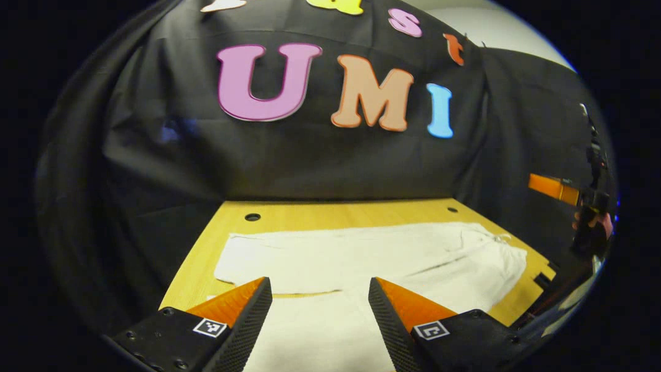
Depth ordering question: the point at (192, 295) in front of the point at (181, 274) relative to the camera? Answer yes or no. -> yes
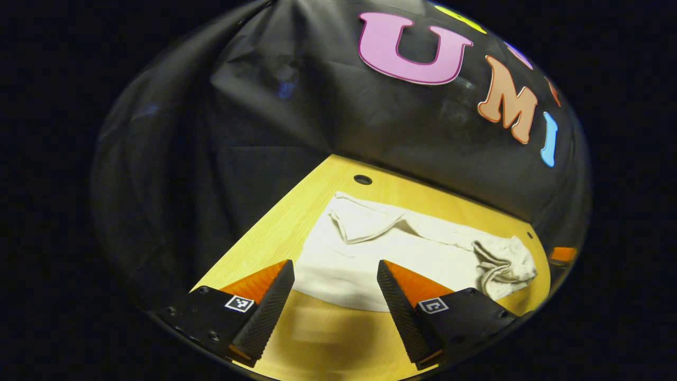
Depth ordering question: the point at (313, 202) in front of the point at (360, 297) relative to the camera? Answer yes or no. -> no
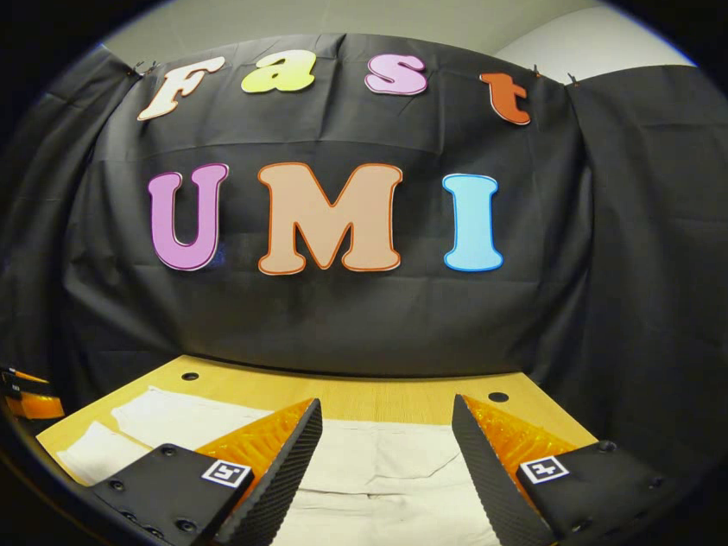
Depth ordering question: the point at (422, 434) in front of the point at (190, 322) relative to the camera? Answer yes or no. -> yes
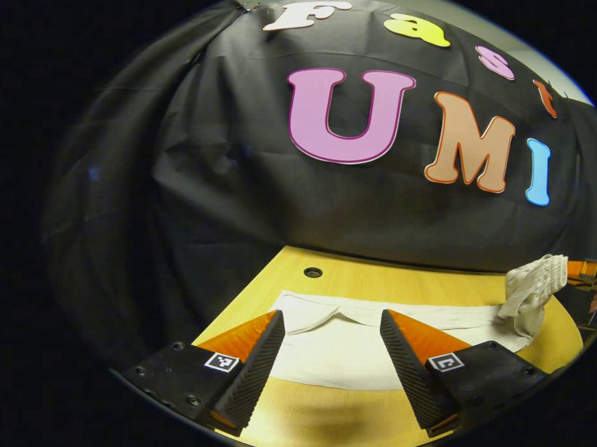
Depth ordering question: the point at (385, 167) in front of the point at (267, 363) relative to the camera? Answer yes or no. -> no
